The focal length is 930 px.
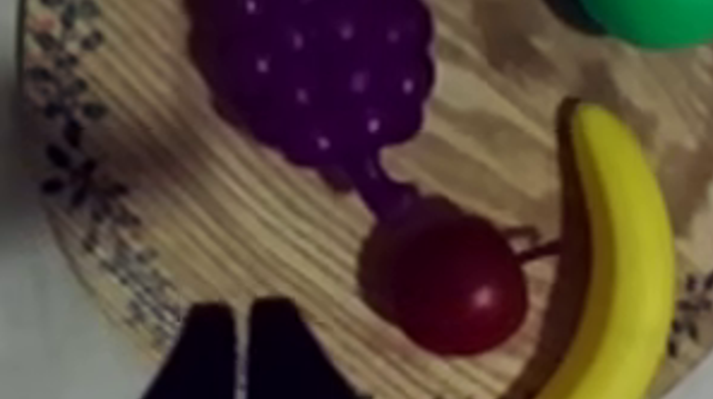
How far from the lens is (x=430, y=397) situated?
1.180 feet

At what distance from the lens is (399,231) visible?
34.9 cm

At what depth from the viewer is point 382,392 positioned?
35.5cm

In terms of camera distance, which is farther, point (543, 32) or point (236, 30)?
point (543, 32)

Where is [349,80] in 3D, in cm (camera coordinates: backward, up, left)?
(-28.2, 3.6, 0.2)

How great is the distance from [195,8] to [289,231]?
8.8cm

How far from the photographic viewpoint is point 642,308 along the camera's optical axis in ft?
1.090

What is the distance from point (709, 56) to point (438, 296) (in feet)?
0.513

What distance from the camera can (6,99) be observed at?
0.308m

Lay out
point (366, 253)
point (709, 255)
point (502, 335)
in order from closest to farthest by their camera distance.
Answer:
1. point (502, 335)
2. point (366, 253)
3. point (709, 255)

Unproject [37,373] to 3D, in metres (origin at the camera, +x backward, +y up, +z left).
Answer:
(-0.330, -0.067, 0.118)

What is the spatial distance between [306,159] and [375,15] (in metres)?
0.050

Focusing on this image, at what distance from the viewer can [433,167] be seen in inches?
13.67

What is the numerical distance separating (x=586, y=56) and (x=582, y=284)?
9.1 cm

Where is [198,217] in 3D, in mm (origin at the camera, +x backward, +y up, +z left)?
(-326, -6, 56)

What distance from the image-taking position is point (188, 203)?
1.063 feet

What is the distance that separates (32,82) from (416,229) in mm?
144

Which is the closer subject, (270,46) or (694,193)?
(270,46)

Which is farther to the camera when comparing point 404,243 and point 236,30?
point 404,243

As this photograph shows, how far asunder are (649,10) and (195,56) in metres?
0.157

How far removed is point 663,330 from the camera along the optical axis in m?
0.336

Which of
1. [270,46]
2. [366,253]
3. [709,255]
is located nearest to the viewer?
[270,46]

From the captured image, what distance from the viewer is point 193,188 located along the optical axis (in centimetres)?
32.4
